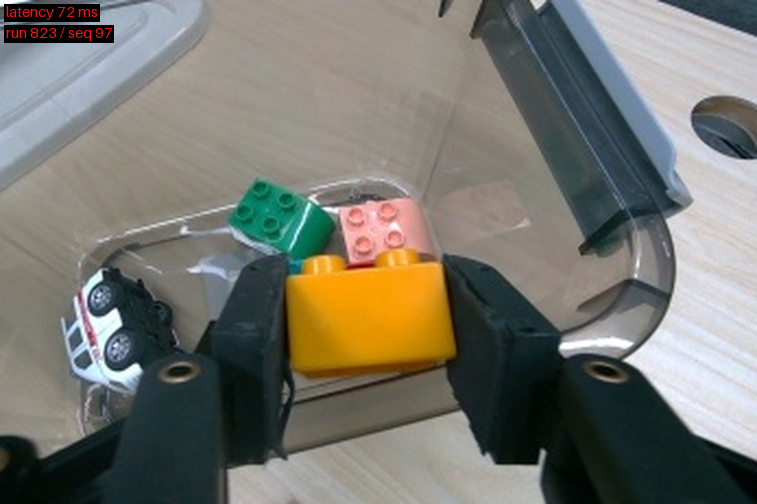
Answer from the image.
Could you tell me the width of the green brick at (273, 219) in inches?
1.2 inches
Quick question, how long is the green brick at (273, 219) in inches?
2.0 inches
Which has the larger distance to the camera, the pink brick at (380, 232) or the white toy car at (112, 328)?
the pink brick
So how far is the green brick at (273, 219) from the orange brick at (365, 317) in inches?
6.2 inches
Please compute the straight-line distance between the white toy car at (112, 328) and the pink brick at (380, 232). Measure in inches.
5.2 inches
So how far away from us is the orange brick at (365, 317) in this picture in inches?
3.7 inches
